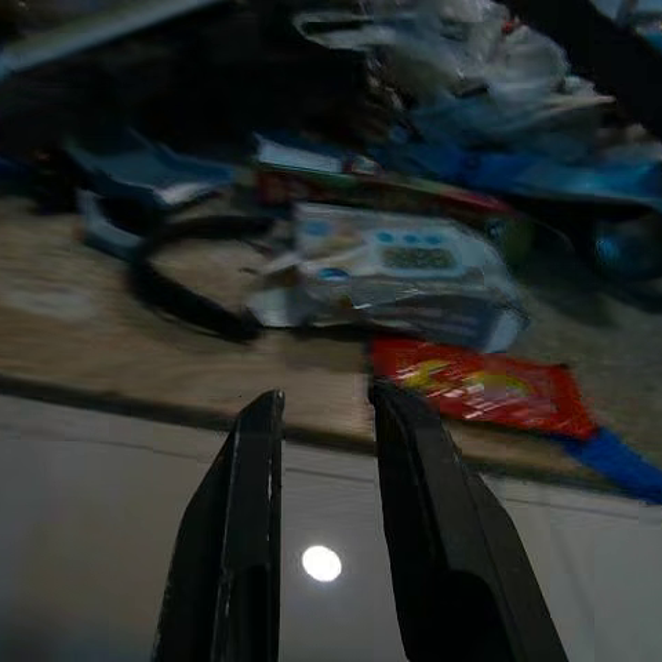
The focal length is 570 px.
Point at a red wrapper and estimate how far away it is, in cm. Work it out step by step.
Location: (498, 389)
Endpoints: (374, 369), (582, 405)
Size in the image = sqrt((582 - 374)^2 + (405 - 369)^2) = 211 px
Real size: about 7.1 cm
Distance = focal length * real size / size in the image = 570 * 7.1 / 211 = 19.2 cm
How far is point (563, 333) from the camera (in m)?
0.224
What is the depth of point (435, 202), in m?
0.257
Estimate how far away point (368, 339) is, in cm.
20.5
